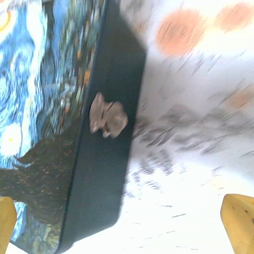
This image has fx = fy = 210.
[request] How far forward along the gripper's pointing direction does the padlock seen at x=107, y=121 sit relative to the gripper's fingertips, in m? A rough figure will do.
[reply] 0.06 m
